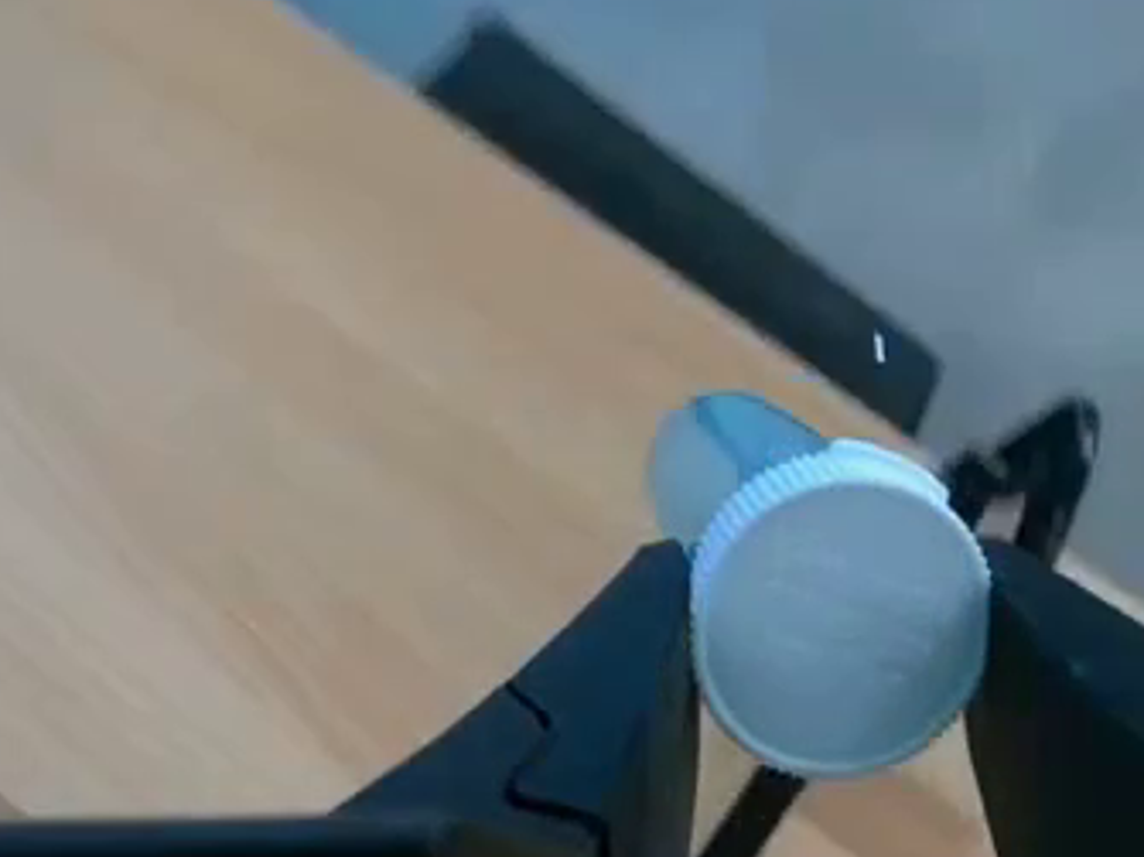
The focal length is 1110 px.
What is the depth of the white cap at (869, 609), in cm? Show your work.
True span: about 2.5 cm
Opposite edges: (691, 609), (988, 609)
Apparent span = 988 - 691 = 297 px
Distance = focal length * true span / apparent span = 1110 * 2.5 / 297 = 9.3 cm
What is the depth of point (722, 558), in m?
0.088
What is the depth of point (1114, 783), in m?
0.068
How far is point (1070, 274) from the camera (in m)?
1.377
